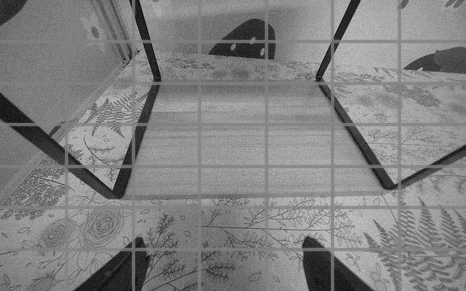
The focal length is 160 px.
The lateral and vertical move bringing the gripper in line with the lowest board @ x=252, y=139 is 3.3 centimetres to the right and 0.6 centimetres up.
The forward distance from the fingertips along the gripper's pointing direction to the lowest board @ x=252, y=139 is 13.3 centimetres.
